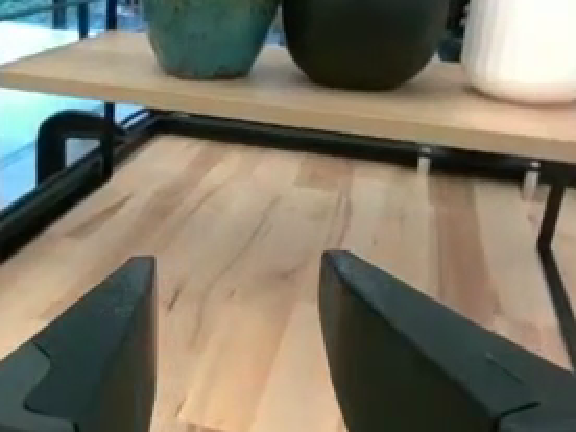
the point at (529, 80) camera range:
0.430 m
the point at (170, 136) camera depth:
0.797 m
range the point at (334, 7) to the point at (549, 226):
0.293 m
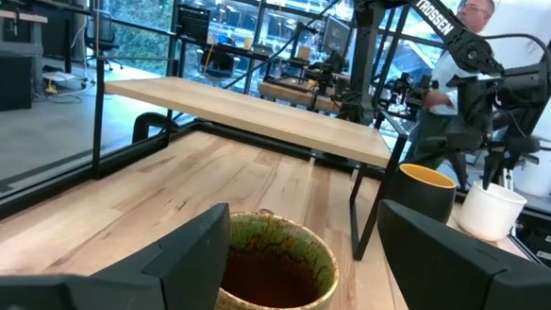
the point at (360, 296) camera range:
0.351 m
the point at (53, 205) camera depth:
0.377 m
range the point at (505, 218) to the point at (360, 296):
0.376 m
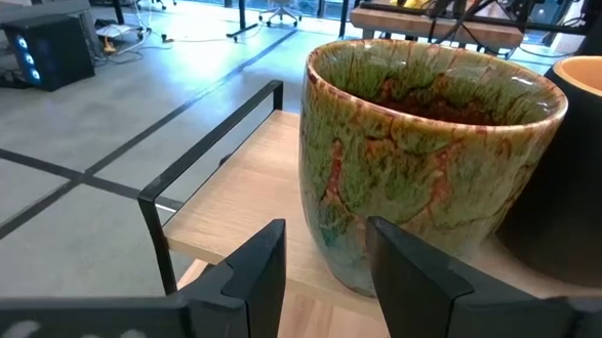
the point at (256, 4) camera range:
4.092 m
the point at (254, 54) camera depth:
3.384 m
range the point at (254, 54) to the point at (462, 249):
3.504 m
